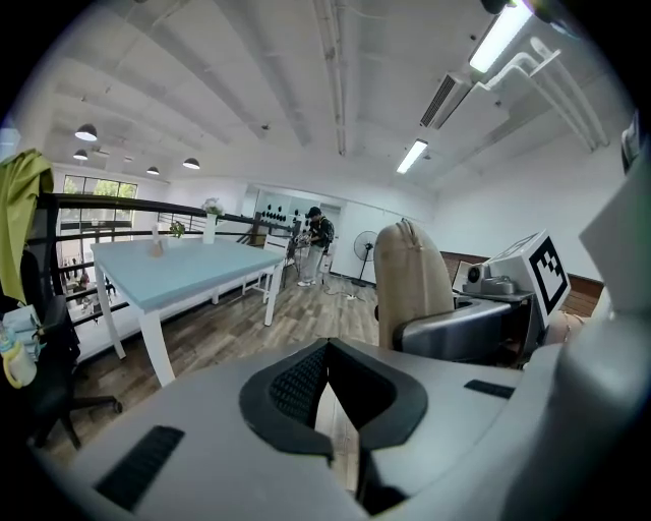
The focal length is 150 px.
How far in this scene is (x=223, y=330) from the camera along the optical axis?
3.970 feet

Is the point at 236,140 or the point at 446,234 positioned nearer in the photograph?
the point at 446,234

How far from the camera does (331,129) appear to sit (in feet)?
9.497

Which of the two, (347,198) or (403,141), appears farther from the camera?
(347,198)

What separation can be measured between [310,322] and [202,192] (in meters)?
5.596

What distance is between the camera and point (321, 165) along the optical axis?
3.858 m

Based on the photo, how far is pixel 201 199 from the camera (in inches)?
166.49

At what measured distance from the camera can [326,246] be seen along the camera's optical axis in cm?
311.9

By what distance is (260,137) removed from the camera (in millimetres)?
3525

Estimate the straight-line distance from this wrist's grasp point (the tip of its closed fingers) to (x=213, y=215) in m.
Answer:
1.322

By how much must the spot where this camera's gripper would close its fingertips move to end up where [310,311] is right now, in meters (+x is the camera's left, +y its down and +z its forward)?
(0.205, 0.635, 1.929)

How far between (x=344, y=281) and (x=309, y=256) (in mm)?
1302

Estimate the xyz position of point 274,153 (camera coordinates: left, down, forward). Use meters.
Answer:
(1.500, -3.204, 3.847)

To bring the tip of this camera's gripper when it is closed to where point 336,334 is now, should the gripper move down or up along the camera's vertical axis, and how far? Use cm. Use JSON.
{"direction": "down", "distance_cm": 78.3}

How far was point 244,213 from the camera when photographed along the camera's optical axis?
17.539 ft

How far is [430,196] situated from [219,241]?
16.252ft

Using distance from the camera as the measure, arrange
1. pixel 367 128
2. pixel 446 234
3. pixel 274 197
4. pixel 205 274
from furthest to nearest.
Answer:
pixel 274 197
pixel 446 234
pixel 367 128
pixel 205 274

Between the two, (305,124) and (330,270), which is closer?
(305,124)

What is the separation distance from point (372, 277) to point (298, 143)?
4315 millimetres

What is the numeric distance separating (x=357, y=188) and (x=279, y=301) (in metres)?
3.487

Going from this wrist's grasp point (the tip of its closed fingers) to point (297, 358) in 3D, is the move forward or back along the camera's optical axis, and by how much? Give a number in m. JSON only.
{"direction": "back", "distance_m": 0.035}

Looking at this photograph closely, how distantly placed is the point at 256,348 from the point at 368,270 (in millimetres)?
3401

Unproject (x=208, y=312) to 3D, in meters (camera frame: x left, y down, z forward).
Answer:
(1.238, 0.542, 1.350)

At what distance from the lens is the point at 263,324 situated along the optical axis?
1510mm

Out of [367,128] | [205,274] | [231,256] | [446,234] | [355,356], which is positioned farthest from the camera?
[446,234]

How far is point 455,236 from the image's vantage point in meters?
2.724

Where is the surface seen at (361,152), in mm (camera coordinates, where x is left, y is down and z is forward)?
(-964, -2908, 3503)
